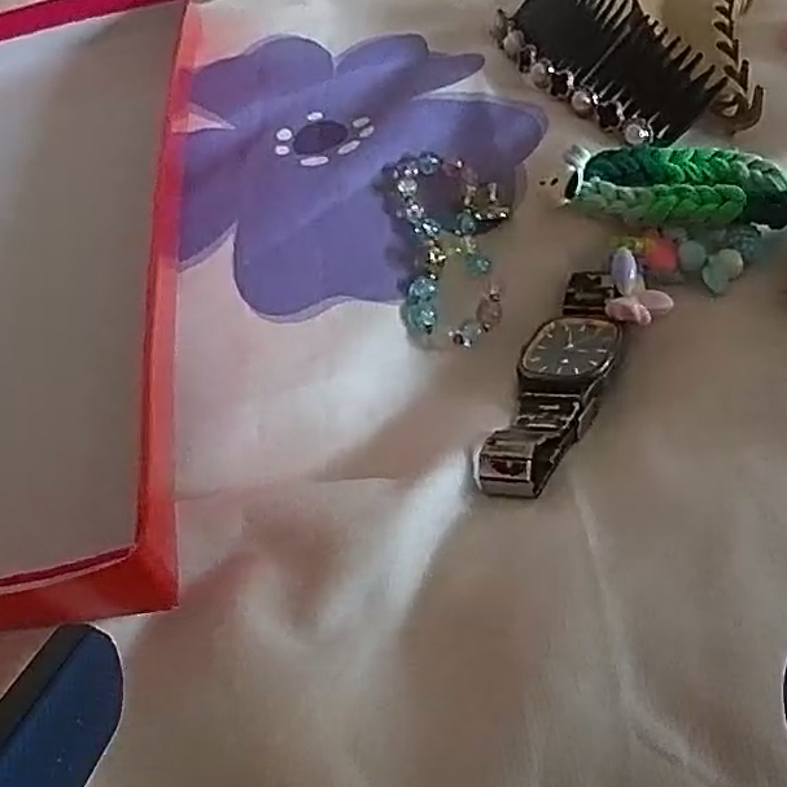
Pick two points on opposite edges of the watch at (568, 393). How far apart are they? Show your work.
Real size ≈ 2.5 cm
Endpoints: (517, 370), (597, 407)
Apparent size = √((597 - 517)² + (407 - 370)²) = 88 px
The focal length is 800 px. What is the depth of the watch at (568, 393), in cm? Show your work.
Depth = focal length × real size / apparent size = 800 × 2.5 / 88 = 22.7 cm
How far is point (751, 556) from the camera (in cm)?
16.9
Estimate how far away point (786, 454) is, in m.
0.191
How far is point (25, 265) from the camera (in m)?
0.237
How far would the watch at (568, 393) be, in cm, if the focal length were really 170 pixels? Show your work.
Depth = focal length × real size / apparent size = 170 × 2.5 / 88 = 4.8 cm
